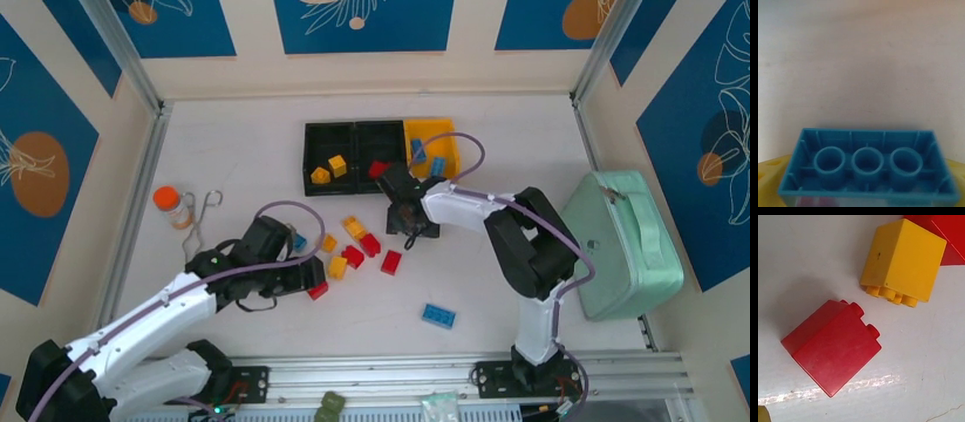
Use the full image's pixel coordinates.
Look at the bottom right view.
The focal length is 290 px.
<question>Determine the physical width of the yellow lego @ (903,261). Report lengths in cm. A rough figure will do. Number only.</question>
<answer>4</answer>
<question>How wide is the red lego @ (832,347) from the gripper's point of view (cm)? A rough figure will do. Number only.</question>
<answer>4</answer>
